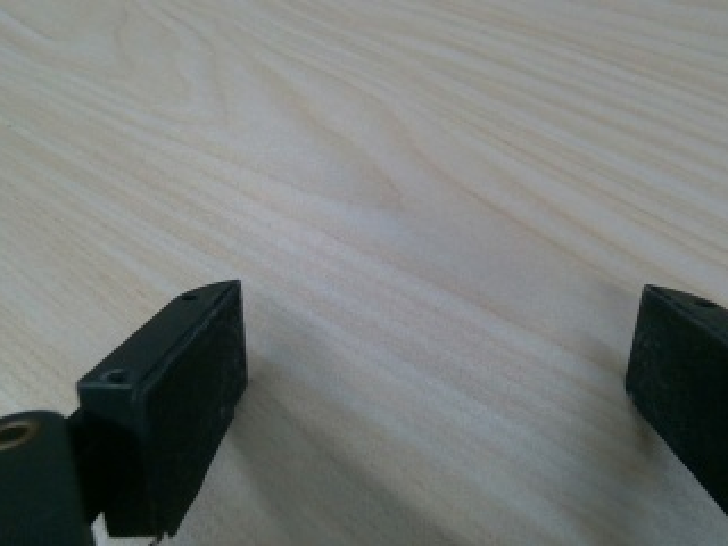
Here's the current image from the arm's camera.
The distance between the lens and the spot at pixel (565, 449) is 3.8 inches.
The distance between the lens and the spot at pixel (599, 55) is 5.8 inches.
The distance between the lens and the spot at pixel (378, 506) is 3.6 inches.
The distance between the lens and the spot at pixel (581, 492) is 3.6 inches.
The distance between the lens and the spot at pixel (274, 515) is 3.6 inches.
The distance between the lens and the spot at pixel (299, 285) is 4.5 inches.
